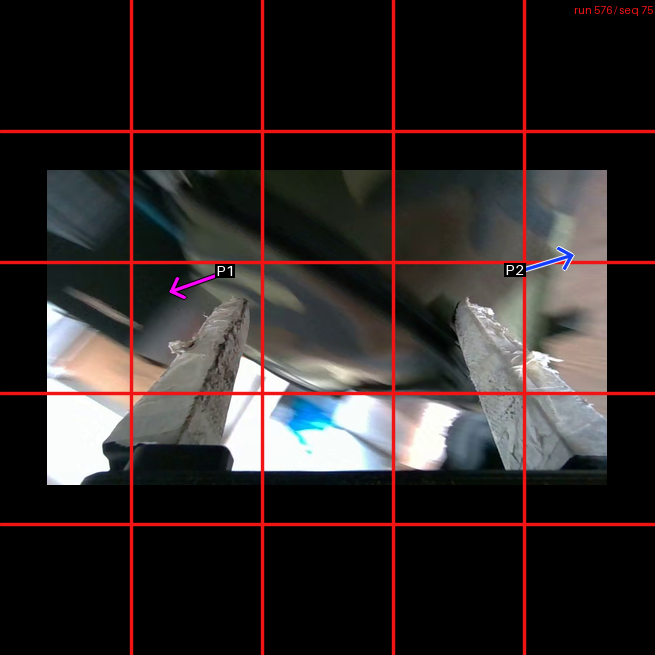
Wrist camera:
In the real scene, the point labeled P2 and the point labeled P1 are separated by 435 mm, point to point.
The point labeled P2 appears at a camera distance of 235 mm.
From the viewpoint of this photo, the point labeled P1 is 367 mm away.
